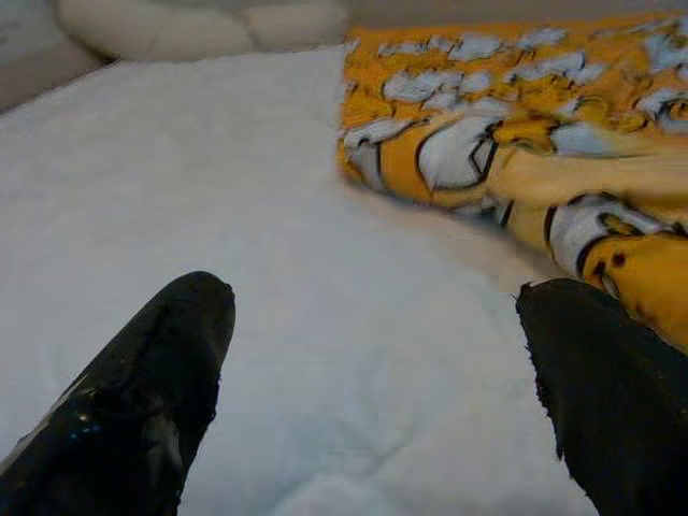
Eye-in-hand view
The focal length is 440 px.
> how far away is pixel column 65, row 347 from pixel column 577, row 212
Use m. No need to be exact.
0.43 m
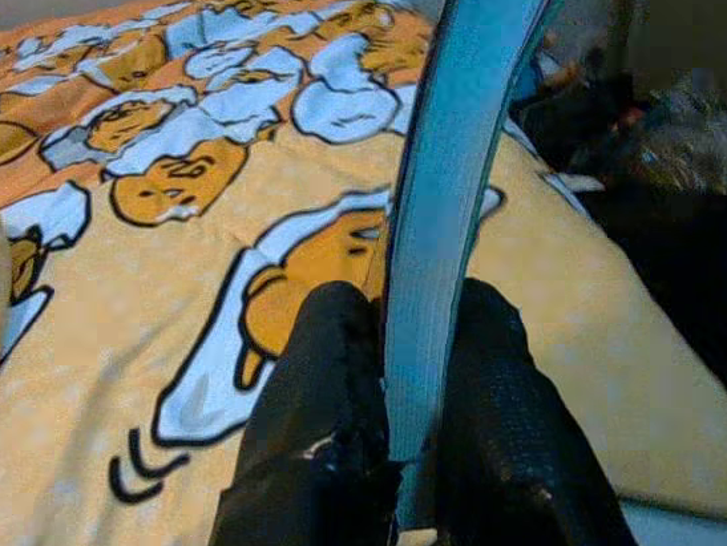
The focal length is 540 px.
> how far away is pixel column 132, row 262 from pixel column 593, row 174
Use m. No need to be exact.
0.90 m
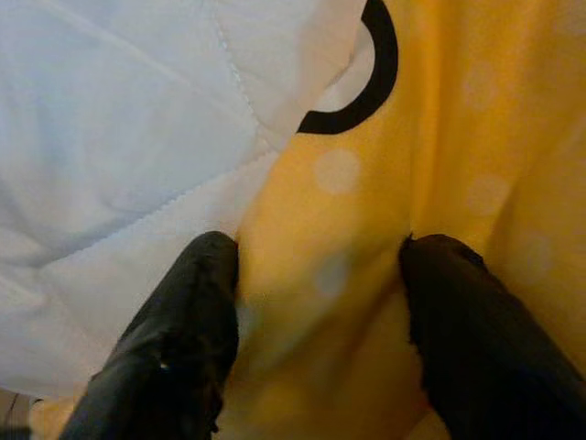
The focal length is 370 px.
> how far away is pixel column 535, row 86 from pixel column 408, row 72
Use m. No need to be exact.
0.03 m
